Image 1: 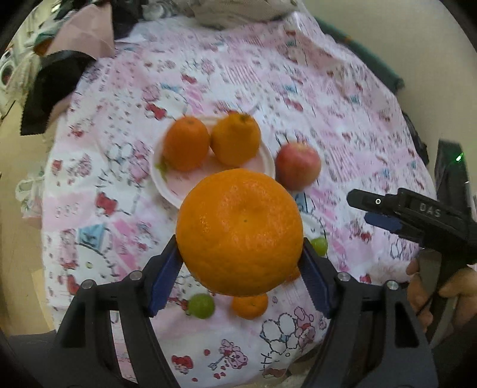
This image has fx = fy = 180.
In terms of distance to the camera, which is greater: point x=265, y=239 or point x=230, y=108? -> Point x=230, y=108.
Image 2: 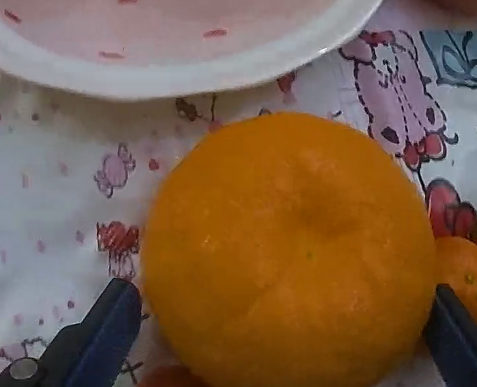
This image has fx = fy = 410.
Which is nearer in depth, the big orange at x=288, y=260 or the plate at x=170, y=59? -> The big orange.
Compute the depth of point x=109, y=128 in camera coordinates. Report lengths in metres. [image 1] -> 0.269 meters.
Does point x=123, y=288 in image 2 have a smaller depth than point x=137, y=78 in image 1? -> Yes.
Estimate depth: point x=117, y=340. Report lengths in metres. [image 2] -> 0.094 meters.
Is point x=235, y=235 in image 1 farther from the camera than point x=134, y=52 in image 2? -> No.
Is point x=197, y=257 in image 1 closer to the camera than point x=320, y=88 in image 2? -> Yes.
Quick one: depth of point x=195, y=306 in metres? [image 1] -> 0.178 meters.
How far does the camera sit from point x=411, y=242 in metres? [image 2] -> 0.091 meters.
